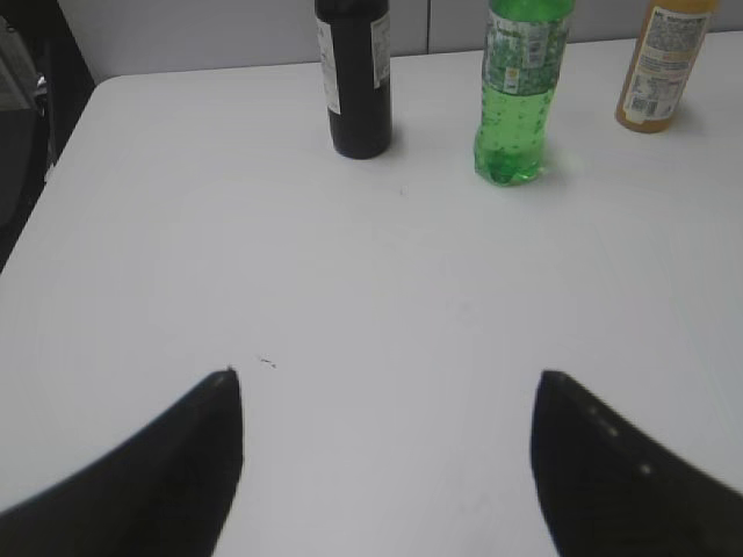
(1) Would the hand remain short of the printed label located at (519, 56) following a 70 centimetres forward move along its axis? Yes or no?
Solution: no
(2) Lateral offset, tool tip to the printed label located at (519, 56)?
Solution: Centering the tool tip on the printed label located at (519, 56) calls for a sideways translation of 9.7 centimetres right.
